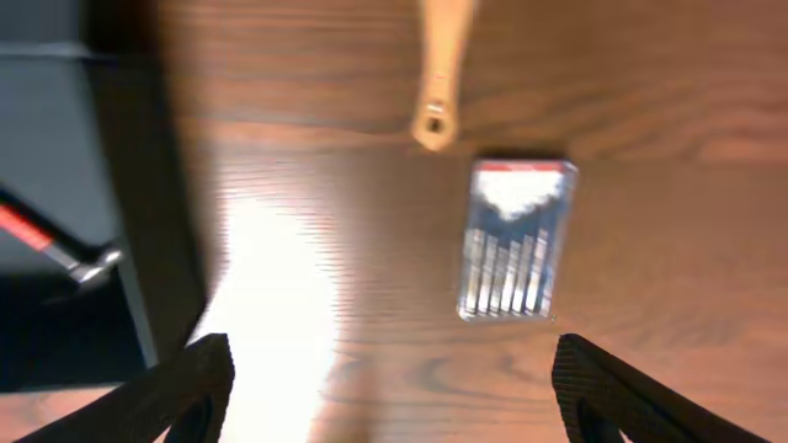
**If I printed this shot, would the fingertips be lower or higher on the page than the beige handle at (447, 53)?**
lower

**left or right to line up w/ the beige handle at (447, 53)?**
right

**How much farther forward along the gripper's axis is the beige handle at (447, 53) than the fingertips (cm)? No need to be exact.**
19

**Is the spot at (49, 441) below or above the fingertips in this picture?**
below

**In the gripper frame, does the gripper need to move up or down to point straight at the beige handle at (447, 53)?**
up

